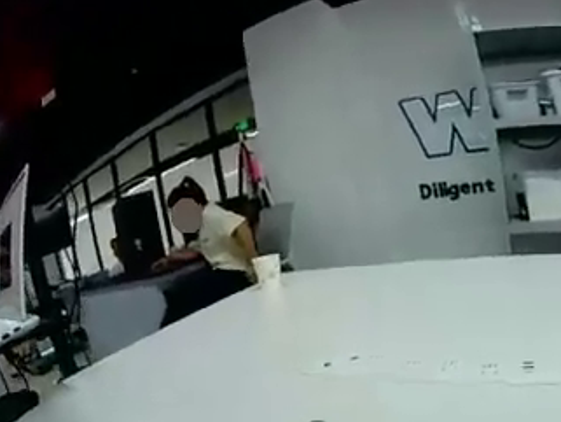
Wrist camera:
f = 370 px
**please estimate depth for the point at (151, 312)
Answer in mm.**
approx. 2104 millimetres

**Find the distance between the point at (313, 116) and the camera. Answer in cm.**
approx. 273.9 centimetres

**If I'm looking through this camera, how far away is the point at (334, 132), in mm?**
approx. 2675 millimetres

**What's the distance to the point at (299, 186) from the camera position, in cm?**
approx. 283.5 centimetres

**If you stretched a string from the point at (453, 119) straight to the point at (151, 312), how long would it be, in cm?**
approx. 234.4 centimetres

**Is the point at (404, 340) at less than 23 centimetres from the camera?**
no

